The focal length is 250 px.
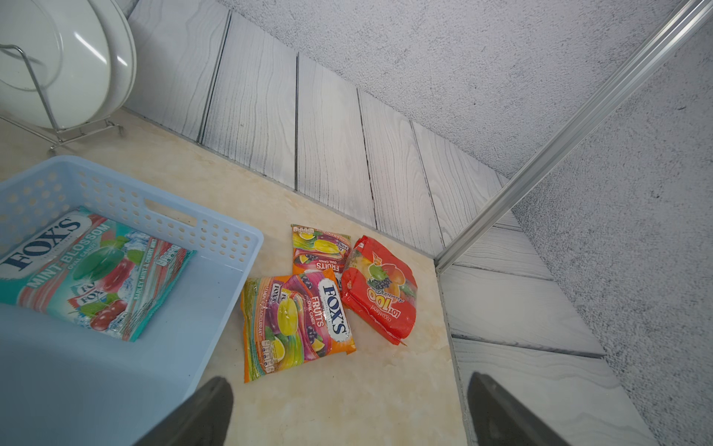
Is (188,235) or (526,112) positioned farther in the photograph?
(526,112)

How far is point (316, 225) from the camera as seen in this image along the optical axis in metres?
0.535

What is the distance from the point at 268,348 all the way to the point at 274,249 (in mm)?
169

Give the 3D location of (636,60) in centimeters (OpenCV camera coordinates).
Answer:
(45.7, -26.5, 40.1)

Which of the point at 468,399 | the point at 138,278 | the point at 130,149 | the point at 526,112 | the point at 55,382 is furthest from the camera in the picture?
the point at 526,112

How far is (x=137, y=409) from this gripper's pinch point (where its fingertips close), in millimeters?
286

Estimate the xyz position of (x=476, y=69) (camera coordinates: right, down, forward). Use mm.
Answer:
(221, -277, 443)

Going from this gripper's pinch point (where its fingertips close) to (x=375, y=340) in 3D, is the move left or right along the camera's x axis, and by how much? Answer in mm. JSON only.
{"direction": "right", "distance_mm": 40}

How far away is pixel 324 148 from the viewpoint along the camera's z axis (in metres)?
0.541

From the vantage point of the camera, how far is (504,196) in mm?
560

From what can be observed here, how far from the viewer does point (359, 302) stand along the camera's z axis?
15.69 inches

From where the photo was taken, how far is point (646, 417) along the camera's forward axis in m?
0.281

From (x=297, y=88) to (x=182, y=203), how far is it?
0.967 feet

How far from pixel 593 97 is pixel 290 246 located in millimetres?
598

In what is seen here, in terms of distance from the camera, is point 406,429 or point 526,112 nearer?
point 406,429

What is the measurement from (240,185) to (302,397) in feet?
1.248

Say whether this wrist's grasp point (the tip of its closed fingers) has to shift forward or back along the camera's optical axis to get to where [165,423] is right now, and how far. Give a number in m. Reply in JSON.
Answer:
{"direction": "back", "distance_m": 0.026}

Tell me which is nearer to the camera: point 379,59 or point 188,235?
point 188,235

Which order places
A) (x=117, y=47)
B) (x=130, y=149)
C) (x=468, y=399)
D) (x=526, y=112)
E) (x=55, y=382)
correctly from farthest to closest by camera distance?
(x=526, y=112) → (x=130, y=149) → (x=117, y=47) → (x=55, y=382) → (x=468, y=399)

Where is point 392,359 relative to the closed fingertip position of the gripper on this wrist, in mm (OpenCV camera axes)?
(68, 141, 326)

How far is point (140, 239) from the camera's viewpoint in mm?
333

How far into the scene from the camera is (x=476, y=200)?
1.934 feet

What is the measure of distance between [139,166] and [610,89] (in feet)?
2.669

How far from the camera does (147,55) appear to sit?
0.462 m

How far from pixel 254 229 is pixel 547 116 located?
566mm

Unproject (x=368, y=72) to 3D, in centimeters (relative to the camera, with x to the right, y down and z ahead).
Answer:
(3.1, -28.4, 46.1)

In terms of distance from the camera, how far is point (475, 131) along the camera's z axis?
50.9cm
